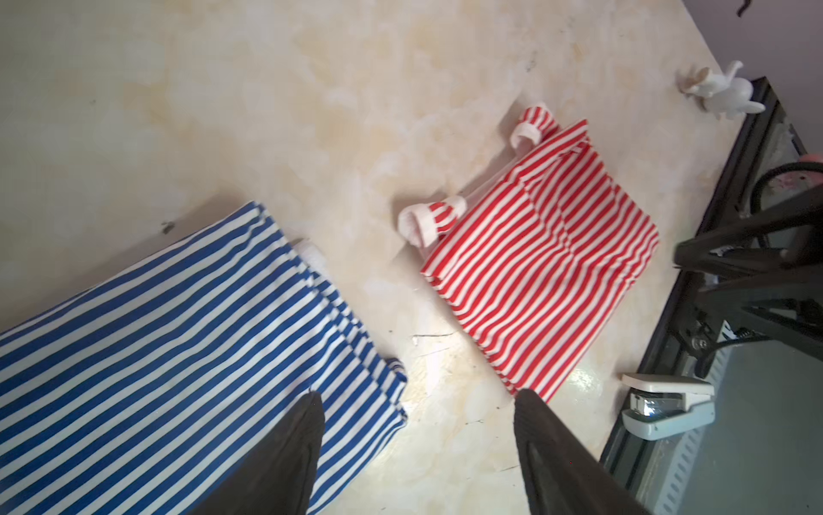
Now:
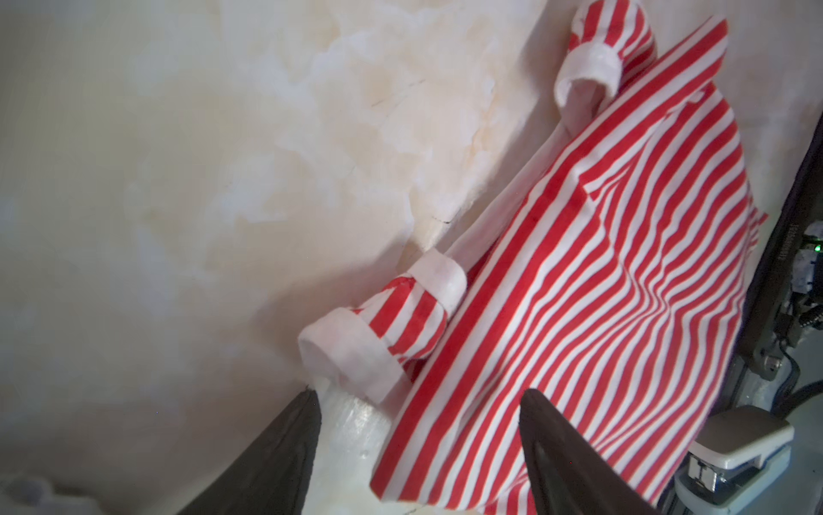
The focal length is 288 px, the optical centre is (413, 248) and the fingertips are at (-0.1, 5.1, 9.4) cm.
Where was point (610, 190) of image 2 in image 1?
[537, 185]
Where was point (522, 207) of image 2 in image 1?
[493, 184]
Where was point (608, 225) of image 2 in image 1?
[535, 201]
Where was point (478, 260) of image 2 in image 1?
[474, 205]
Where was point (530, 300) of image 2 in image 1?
[492, 217]
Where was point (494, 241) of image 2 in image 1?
[480, 196]
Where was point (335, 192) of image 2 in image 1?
[417, 170]
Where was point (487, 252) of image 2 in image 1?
[479, 202]
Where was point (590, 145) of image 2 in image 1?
[523, 162]
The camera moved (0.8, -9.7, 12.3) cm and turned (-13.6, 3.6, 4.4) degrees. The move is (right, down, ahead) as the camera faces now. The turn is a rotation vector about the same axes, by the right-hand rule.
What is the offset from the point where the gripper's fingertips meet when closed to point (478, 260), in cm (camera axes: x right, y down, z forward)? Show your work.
Same point in image 1: (474, 205)
Lens distortion: small
Corrected for the turn = (474, 205) rotated by (13.6, -3.6, -4.4) degrees = (452, 128)
Shift in y = 128 - 260 = -132 px
Pixels from centre = 128 - 248 = -120 px
Depth = (focal length × move down - pixels from centre × move ahead) / shift = (288 × (-9.7) - (-120) × 12.3) / (-132) = (-2793.6 - (-1476)) / (-132) = -1317.6 / (-132) = 10.0 cm
Right of the camera = (x - centre x) × depth / focal length = (478 - 413) × 10.0 / 288 = 2.3 cm
Down from the camera = (y - centre y) × depth / focal length = (260 - 248) × 10.0 / 288 = 0.4 cm
Offset = (right, down, depth) - fingertips = (2.3, 0.4, 10.0) - (-0.1, 5.1, 9.4) = (2.4, -4.7, 0.6) cm
Would closing now pinch that exact spot? no
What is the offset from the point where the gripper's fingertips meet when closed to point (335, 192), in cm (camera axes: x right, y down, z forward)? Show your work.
Same point in image 1: (417, 170)
Lens distortion: small, but non-square pixels can throw off triangulation
Depth ≈ 9.4 cm
Right of the camera = (x - centre x) × depth / focal length = (335 - 413) × 9.4 / 288 = -2.5 cm
Down from the camera = (y - centre y) × depth / focal length = (192 - 248) × 9.4 / 288 = -1.8 cm
Offset = (right, down, depth) - fingertips = (-2.5, -1.8, 9.4) - (-0.1, 5.1, 9.4) = (-2.4, -6.9, 0.0) cm
Would closing now pinch that exact spot? no
